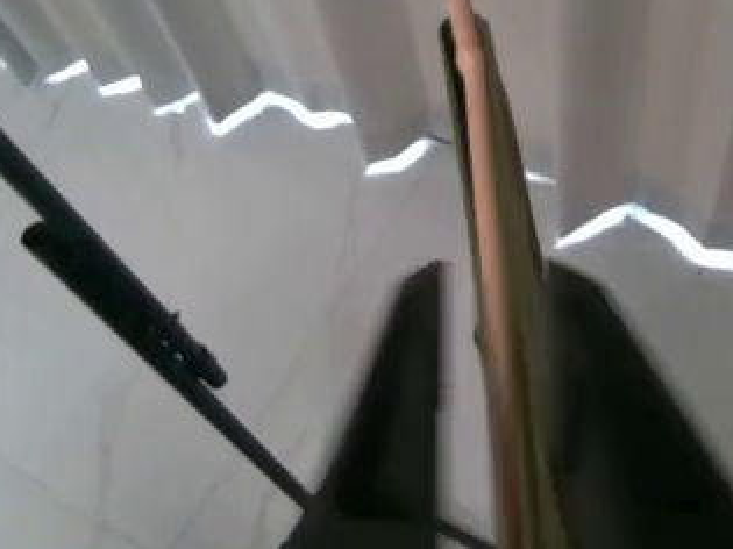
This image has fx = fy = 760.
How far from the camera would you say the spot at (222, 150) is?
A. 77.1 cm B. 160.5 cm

B

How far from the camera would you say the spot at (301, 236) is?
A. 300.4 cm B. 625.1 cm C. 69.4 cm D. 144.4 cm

D

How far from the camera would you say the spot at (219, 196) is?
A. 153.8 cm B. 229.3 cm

A

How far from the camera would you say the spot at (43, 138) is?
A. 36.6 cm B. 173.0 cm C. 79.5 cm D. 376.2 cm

B

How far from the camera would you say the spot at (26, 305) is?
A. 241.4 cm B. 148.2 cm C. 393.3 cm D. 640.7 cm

B

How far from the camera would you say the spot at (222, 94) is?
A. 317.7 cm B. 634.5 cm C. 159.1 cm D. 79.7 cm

C

